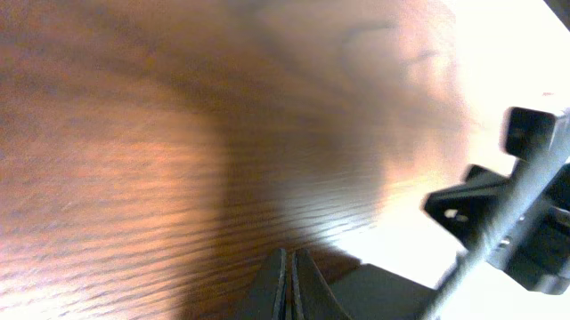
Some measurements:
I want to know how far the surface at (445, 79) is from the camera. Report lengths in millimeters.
~387 mm
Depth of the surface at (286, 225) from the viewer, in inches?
~8.2 in
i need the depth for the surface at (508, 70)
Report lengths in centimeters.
~64.1 cm
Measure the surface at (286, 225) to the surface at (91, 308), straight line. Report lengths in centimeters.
~12.1 cm
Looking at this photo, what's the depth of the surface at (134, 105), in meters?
~0.131 m
